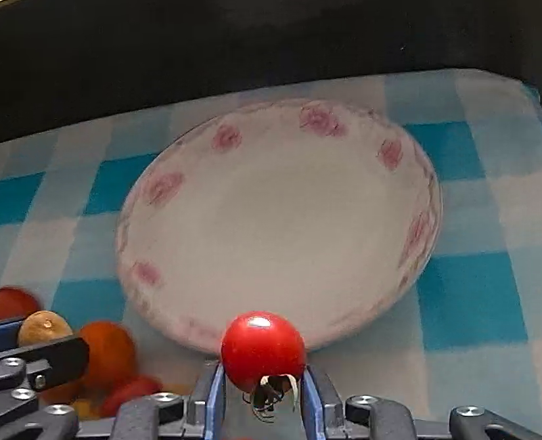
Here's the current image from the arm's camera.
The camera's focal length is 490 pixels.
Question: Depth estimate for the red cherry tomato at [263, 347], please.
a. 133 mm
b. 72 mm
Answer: a. 133 mm

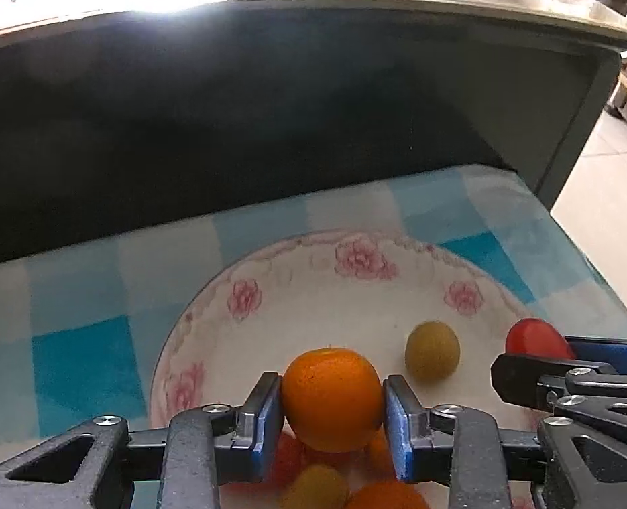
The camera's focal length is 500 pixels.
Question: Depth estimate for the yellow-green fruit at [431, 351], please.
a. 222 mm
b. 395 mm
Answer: a. 222 mm

